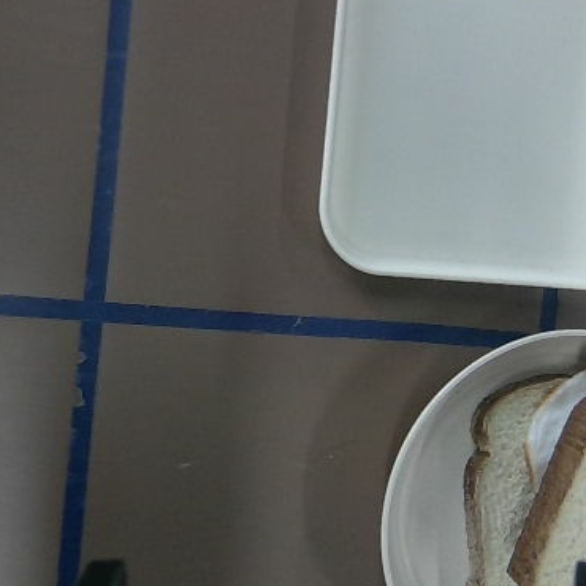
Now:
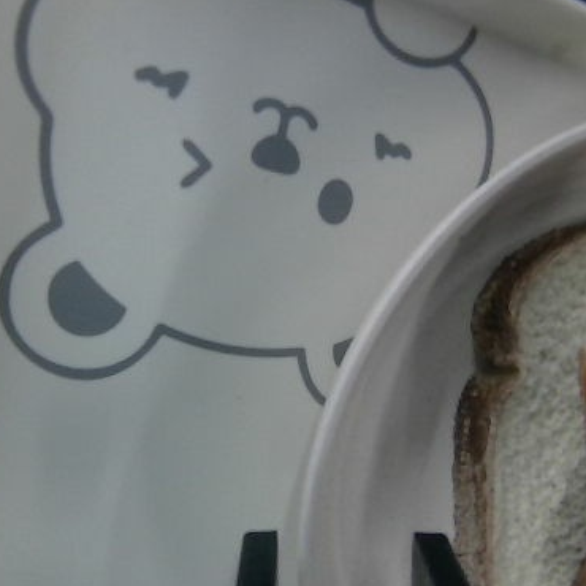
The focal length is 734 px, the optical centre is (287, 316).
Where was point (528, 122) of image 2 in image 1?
out of view
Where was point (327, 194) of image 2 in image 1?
out of view
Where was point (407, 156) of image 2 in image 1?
out of view
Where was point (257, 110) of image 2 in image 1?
out of view
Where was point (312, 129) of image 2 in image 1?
out of view
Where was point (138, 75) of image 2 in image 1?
out of view
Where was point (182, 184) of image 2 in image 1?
out of view
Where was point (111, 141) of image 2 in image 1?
out of view
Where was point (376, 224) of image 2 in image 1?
out of view
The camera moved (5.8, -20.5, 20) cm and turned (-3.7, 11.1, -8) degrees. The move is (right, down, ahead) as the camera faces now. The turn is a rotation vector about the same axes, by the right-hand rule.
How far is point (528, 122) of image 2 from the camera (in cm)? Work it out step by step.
In image 1: out of view, so can't triangulate
Depth by eye ≈ 19.3 cm
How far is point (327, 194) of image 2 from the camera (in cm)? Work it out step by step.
In image 1: out of view, so can't triangulate
Depth by eye ≈ 17.5 cm
